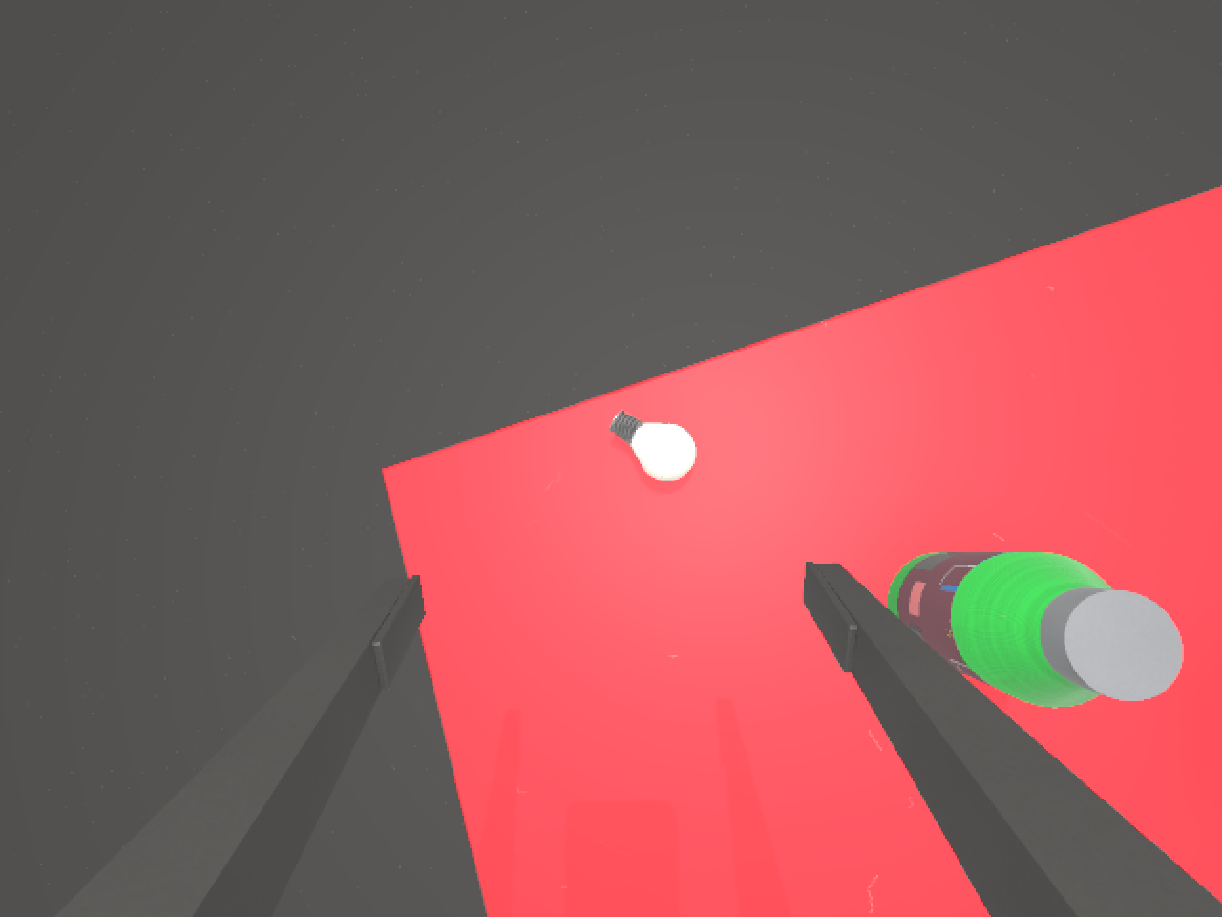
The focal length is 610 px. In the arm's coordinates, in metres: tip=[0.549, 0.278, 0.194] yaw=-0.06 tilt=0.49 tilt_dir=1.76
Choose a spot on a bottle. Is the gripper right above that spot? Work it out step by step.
Bottle: pixel (1037, 627)
Where the gripper would land: (659, 568)
Gap right in the image ≈ 0.122 m
Gap up in the image ≈ -0.020 m
Image right, in the arm's axes = (cos(yaw), sin(yaw)) = (cos(-0.06), sin(-0.06)) = (0.998, -0.060)
Image up, in the arm's axes = (-sin(yaw), cos(yaw)) = (0.060, 0.998)
Move = gap right × image right + gap up × image up = 0.122 × (0.998, -0.060) + (-0.020) × (0.060, 0.998) = (0.121, -0.027) m
New position = tip + move = (0.549, 0.278) + (0.121, -0.027) = (0.670, 0.251) m
Distance to move = √(0.121² + (-0.027)²) = 0.124 m
Lined up (within 0.02 m)? 0.124 ≥ 0.02, so no
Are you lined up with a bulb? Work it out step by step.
Bulb: pixel (657, 446)
Where the gripper would land: (659, 568)
Gap right in the image ≈ 0.004 m
Gap up in the image ≈ 0.058 m
Image right, in the arm's axes = (cos(yaw), sin(yaw)) = (cos(-0.06), sin(-0.06)) = (0.998, -0.060)
Image up, in the arm's axes = (-sin(yaw), cos(yaw)) = (0.060, 0.998)
Move = gap right × image right + gap up × image up = 0.004 × (0.998, -0.060) + 0.058 × (0.060, 0.998) = (0.007, 0.058) m
New position = tip + move = (0.549, 0.278) + (0.007, 0.058) = (0.556, 0.336) m
Distance to move = √(0.007² + 0.058²) = 0.058 m
Lined up (within 0.02 m)? 0.058 ≥ 0.02, so no
